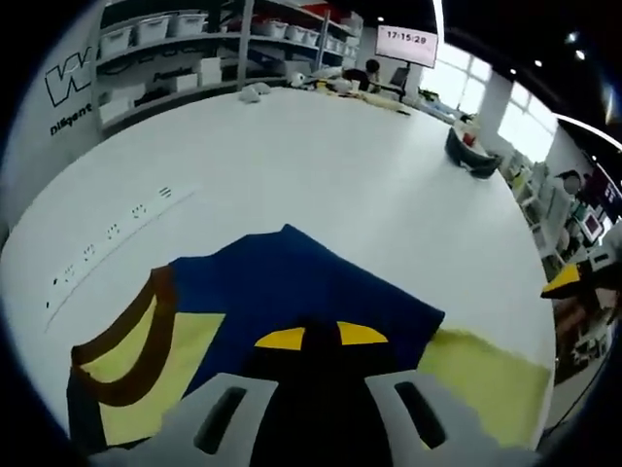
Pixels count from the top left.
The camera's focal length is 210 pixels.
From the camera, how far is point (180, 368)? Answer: ~8.7 cm
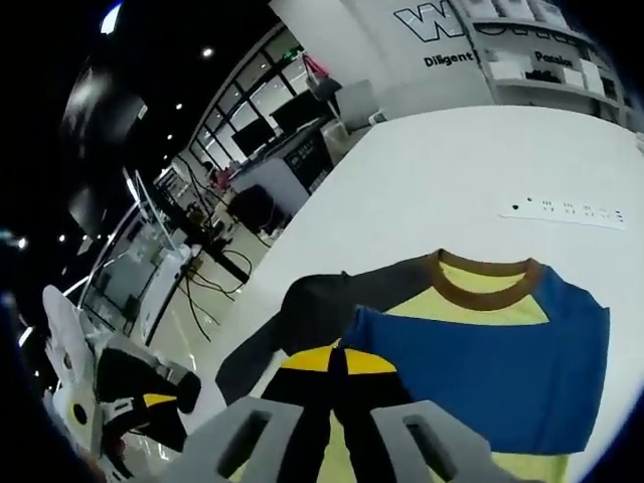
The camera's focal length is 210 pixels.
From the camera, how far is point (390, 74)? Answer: ~153.7 cm
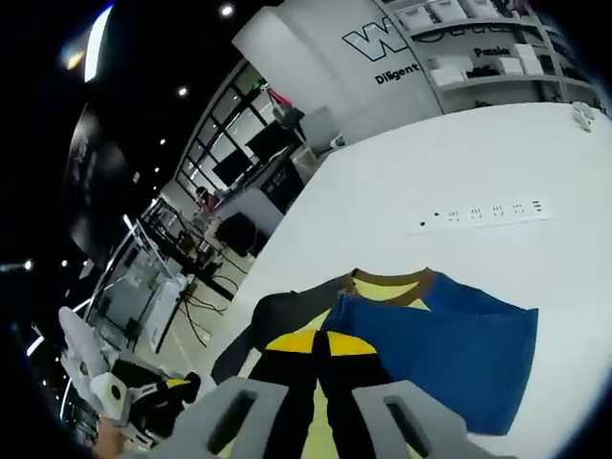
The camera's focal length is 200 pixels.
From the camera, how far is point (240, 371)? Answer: ~32.2 cm
